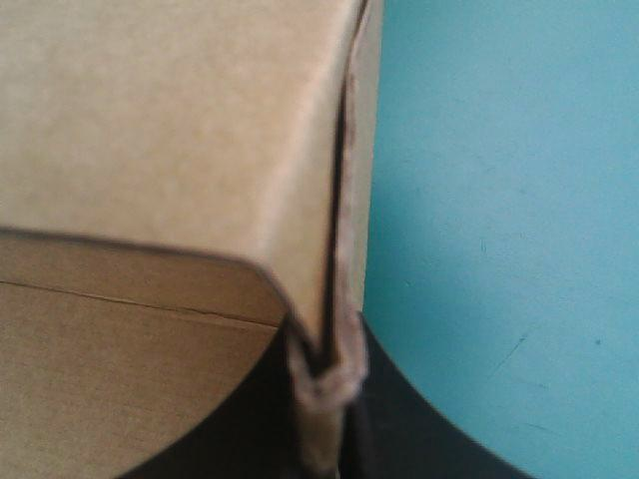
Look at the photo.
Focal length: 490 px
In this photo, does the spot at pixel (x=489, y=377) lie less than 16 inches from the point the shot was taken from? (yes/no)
yes
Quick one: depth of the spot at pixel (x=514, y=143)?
It's roughly 11.2 inches from the lens.
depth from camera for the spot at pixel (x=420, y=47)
Roughly 11.9 inches from the viewpoint.
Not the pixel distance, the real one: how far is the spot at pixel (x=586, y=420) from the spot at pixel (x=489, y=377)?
They're about 2.0 inches apart.
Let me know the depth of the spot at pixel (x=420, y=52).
The camera is 11.9 inches from the spot at pixel (x=420, y=52).
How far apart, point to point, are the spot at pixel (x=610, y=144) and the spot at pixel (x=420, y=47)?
Estimated: 4.7 inches.
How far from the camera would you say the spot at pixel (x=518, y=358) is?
Maybe 10.6 inches.
